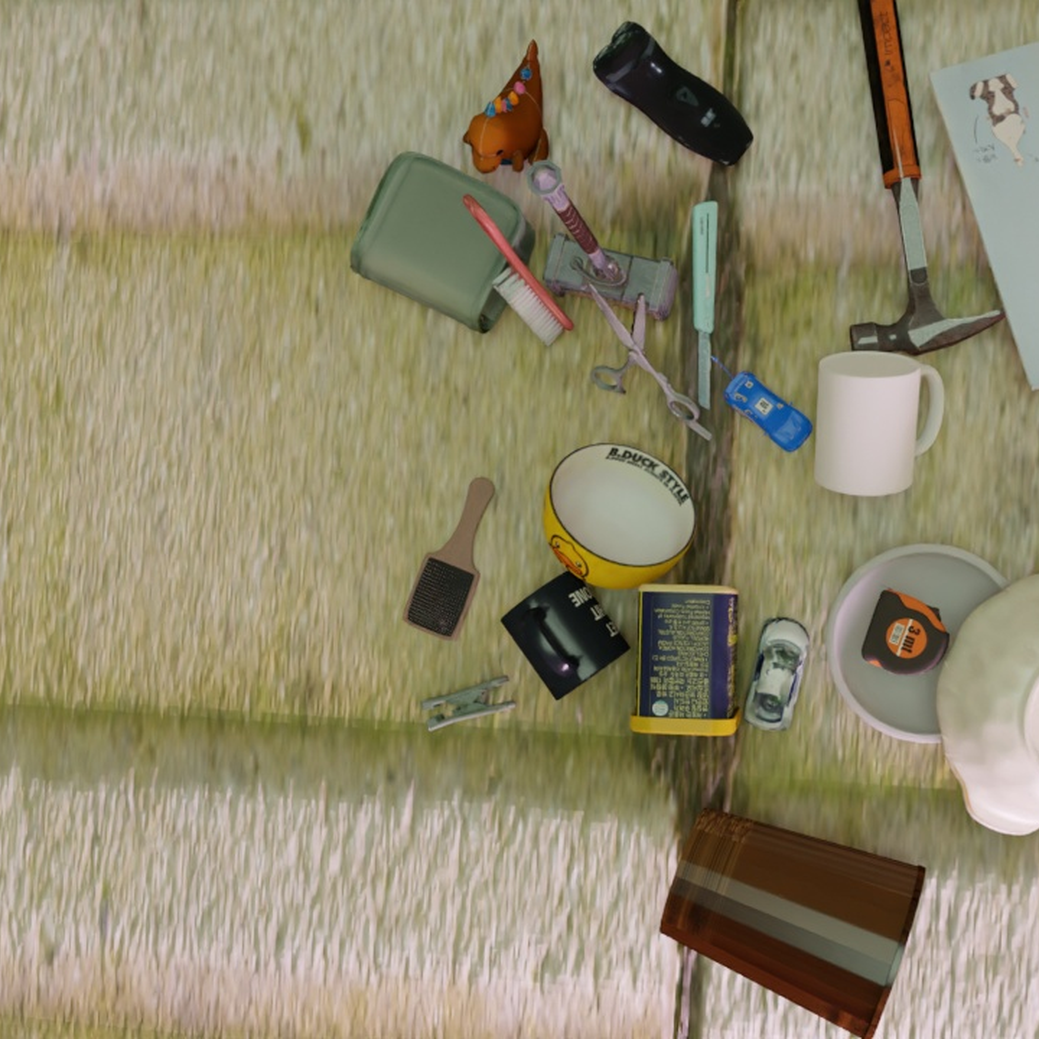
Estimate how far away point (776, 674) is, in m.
1.020
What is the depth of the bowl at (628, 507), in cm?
102.3
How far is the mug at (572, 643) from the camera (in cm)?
101.8
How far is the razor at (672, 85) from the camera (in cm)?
103.1
